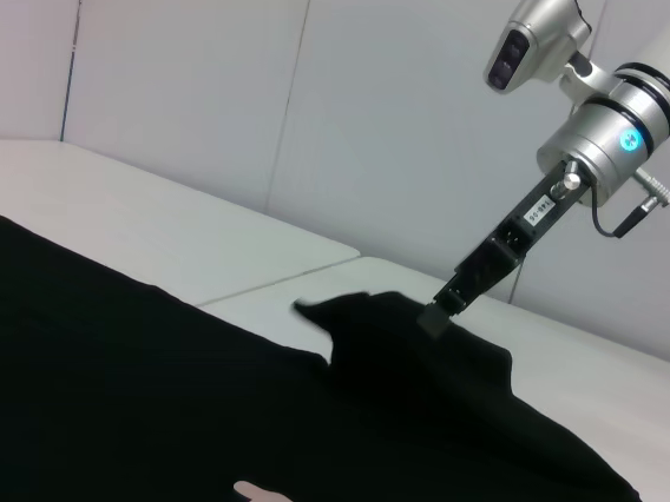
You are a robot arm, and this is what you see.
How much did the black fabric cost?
Can't tell from the photo.
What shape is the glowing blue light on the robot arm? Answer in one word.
Round
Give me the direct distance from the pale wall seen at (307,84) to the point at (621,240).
Roughly 43.1 centimetres in a straight line.
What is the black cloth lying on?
The black cloth is lying on a white surface.
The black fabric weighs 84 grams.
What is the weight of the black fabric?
84 grams
